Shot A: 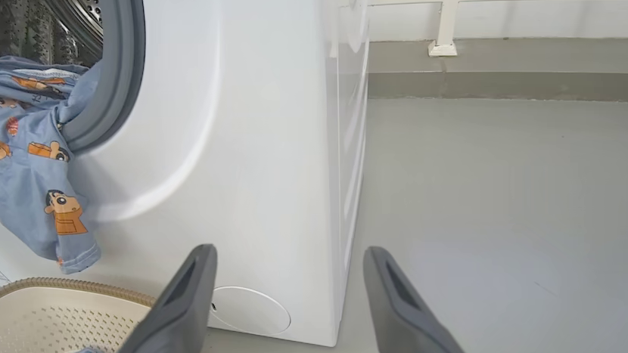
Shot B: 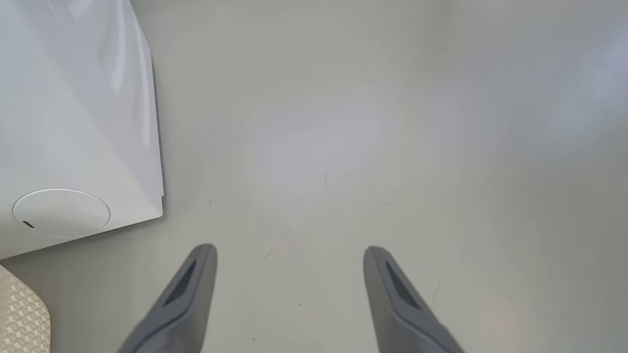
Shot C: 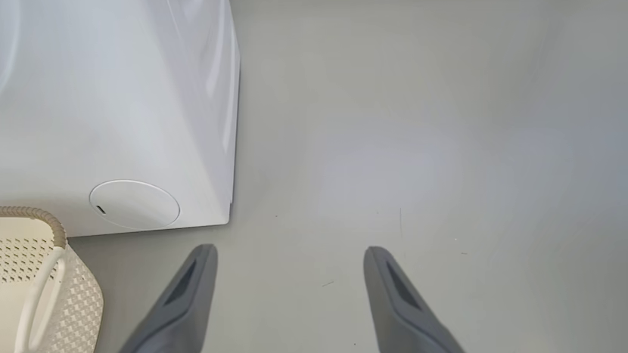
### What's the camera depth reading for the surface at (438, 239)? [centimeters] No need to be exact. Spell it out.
forty-nine centimetres

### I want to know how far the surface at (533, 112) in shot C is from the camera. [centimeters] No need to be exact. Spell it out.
sixty-two centimetres

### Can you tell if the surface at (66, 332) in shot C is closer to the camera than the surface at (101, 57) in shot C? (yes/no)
no

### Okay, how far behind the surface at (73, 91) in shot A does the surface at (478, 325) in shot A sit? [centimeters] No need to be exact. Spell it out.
fifteen centimetres

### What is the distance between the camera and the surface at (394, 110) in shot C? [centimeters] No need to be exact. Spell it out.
sixty-four centimetres

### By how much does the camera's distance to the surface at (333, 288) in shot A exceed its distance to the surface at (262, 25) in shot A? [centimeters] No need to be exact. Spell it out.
sixteen centimetres

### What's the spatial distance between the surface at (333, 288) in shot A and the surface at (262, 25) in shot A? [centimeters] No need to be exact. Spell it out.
twenty-six centimetres

